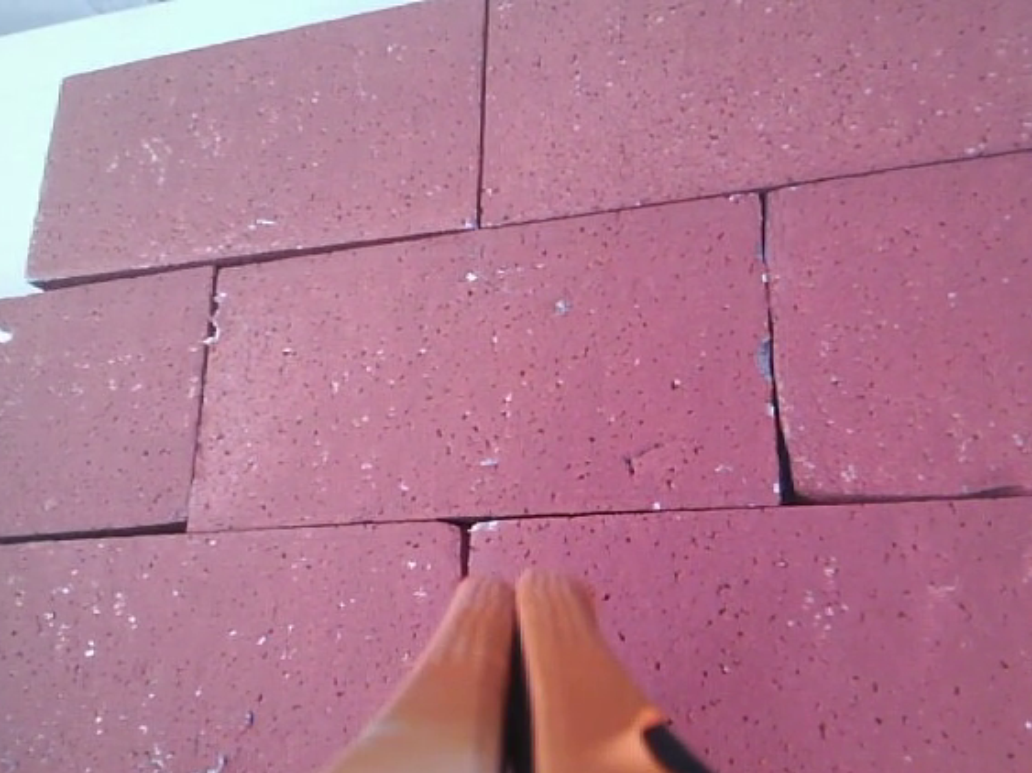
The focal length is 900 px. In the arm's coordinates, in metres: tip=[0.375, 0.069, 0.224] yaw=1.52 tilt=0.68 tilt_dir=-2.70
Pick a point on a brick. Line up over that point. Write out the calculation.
Brick: at (886, 669)
Spot straight below the gripper: (720, 629)
Gap right in the image: about 0.050 m
Gap up in the image: about -0.010 m
Image right, in the arm's axes = (cos(yaw), sin(yaw)) = (cos(1.52), sin(1.52)) = (0.051, 0.999)
Image up, in the arm's axes = (-sin(yaw), cos(yaw)) = (-0.999, 0.051)
Move = gap right * image right + gap up * image up = 0.050 * (0.051, 0.999) + (-0.010) * (-0.999, 0.051) = (0.013, 0.049) m
Target = tip + move = (0.375, 0.069) + (0.013, 0.049) = (0.388, 0.118) m
Length of the move = sqrt(0.013^2 + 0.049^2) = 0.051 m
Lined up before the move (within 0.02 m)? 0.051 >= 0.02, so no
